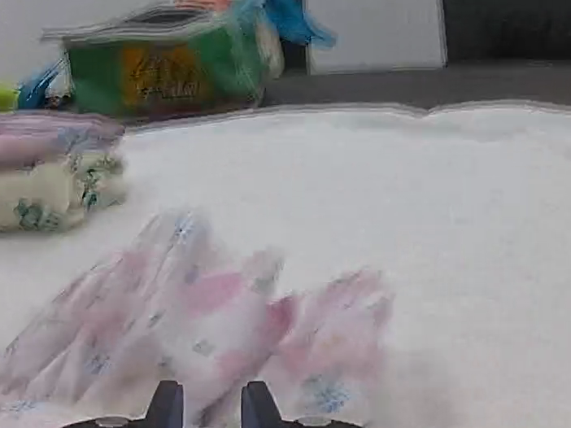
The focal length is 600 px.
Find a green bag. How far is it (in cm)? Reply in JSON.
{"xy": [166, 58], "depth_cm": 78.7}
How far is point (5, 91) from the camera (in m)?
1.009
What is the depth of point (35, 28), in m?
2.891
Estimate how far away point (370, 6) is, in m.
2.390
